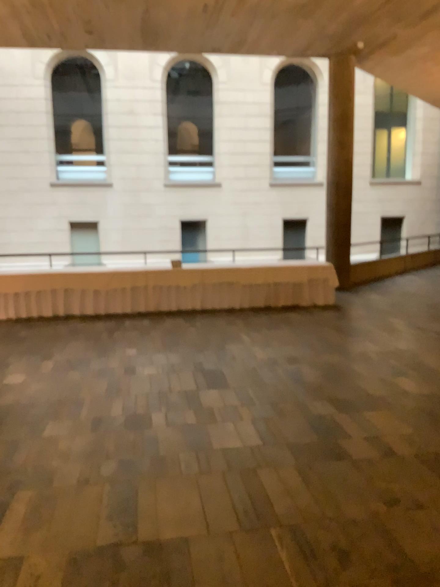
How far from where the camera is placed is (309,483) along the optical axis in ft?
9.41

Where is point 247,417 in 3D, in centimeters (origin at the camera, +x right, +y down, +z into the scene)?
(22, 101, 384)

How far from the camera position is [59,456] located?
3270 millimetres

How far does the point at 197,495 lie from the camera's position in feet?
9.12

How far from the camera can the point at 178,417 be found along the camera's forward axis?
12.7ft

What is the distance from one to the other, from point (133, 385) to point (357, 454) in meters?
2.24

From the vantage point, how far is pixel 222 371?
4.97 m

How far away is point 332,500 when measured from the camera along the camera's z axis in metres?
2.71

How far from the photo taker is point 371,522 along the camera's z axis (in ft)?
8.23

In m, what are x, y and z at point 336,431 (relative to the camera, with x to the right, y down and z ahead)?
(0.85, 1.03, 3.55)

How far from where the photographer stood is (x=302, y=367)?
16.4ft

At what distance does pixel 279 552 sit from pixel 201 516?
467 millimetres

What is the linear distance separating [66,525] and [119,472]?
1.75ft

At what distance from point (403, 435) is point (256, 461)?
42.8 inches

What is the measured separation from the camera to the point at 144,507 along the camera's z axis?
2686mm

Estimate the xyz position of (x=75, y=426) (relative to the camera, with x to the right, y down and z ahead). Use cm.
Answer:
(-109, 105, 374)
